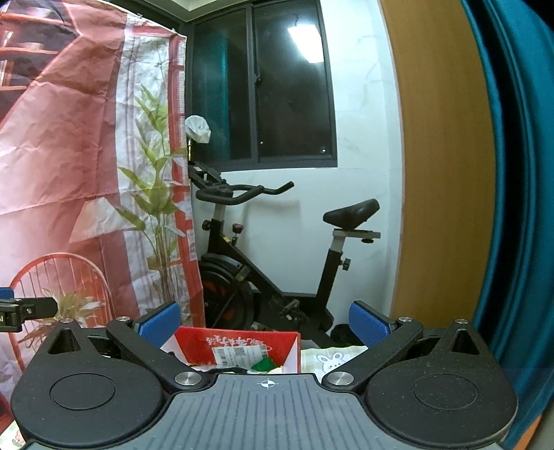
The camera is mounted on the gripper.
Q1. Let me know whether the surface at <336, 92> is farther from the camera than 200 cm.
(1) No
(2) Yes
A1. 1

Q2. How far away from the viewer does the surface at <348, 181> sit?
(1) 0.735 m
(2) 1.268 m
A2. 2

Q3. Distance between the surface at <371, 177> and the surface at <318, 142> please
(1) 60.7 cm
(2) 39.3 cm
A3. 2

